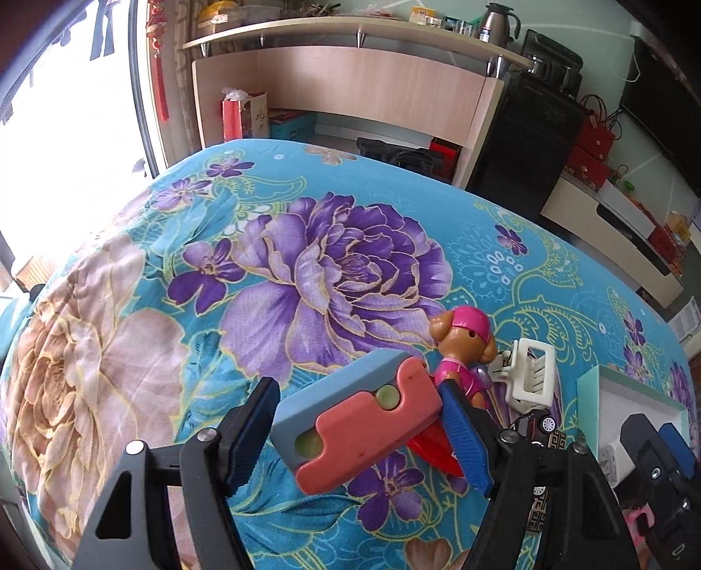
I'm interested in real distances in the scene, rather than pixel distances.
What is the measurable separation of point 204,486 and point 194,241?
0.729 feet

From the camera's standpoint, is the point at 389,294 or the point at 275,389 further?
the point at 389,294

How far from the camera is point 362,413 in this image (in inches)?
3.72

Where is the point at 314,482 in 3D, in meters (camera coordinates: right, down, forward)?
(-0.015, 0.063, 0.083)

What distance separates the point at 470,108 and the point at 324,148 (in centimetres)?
103.8

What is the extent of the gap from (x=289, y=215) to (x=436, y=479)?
0.252 metres

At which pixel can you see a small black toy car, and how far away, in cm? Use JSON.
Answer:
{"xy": [536, 423], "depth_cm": 13.3}

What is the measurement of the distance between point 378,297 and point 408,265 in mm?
46

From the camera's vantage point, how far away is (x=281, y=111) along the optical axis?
1152 millimetres

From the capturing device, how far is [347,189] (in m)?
0.286

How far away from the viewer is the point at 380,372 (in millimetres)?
105

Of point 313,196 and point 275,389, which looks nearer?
point 275,389

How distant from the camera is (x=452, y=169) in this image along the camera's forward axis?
1129 millimetres

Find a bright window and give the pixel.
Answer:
(65, 131)

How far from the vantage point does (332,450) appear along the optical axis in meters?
0.088

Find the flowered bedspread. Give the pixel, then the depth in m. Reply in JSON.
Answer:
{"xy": [306, 272], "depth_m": 0.209}

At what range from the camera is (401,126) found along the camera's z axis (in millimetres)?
1098

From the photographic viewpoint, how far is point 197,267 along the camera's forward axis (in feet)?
0.629

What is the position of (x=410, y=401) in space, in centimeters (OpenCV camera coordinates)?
(2.1, 3.6, 9.9)

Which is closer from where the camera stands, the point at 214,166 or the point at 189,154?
the point at 214,166
